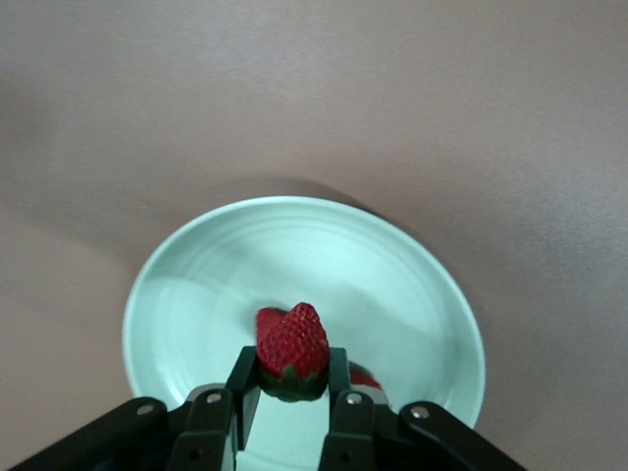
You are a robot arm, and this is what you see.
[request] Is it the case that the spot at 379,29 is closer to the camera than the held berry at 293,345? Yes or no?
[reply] no
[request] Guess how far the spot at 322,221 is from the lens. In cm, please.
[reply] about 19.4 cm
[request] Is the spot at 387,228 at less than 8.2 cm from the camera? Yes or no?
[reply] no
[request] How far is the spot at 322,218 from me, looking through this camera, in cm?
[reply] about 19.3 cm
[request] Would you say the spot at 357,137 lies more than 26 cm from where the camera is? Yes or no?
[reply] no
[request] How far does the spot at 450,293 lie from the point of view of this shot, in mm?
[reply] about 185 mm
